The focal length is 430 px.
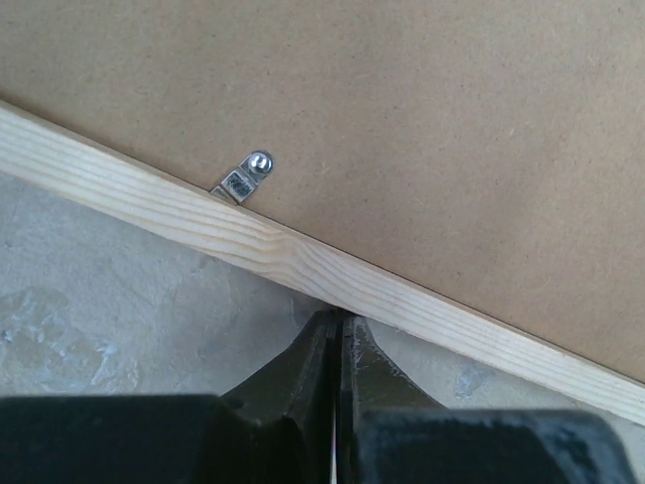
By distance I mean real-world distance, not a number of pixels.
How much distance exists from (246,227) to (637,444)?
21.8 centimetres

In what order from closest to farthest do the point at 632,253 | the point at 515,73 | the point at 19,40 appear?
the point at 19,40, the point at 515,73, the point at 632,253

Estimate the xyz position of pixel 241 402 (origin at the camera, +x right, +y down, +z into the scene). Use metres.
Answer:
(-0.013, 0.026, 0.072)

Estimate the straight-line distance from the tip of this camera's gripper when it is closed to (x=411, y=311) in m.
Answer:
0.03

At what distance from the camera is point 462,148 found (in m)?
0.14

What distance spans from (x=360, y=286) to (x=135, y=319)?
0.235 ft

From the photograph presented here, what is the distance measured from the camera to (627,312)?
17.2cm

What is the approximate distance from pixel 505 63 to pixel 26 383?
7.13 inches

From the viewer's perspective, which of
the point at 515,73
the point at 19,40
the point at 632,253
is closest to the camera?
the point at 19,40

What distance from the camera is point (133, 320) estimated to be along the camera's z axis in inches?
5.52

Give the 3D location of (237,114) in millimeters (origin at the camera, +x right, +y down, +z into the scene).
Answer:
(-24, -37, 129)

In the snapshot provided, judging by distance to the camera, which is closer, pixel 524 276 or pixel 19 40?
pixel 19 40

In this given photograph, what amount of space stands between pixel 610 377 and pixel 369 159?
14.0 cm

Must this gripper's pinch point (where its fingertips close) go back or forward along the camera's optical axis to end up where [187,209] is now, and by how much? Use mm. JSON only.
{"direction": "back", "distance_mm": 19}

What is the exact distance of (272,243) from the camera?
13.6 centimetres

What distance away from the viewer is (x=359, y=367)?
0.09 meters

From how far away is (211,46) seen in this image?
123 mm

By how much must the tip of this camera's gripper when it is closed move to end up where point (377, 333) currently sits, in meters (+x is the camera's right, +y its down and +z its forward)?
(0.014, 0.007, 0.010)

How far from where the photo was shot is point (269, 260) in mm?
137

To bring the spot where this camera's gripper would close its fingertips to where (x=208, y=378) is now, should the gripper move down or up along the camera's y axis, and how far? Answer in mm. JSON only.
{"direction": "down", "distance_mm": 20}

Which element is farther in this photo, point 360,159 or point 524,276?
point 524,276

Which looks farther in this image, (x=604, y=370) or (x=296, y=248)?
(x=604, y=370)

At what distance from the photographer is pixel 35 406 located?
34mm

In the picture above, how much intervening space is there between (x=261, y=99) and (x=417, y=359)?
0.11 meters

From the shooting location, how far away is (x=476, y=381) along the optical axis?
0.561 ft

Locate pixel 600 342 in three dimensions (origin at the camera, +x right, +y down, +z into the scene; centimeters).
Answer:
(11.9, 4.3, 17.3)

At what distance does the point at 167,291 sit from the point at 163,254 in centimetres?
1.2
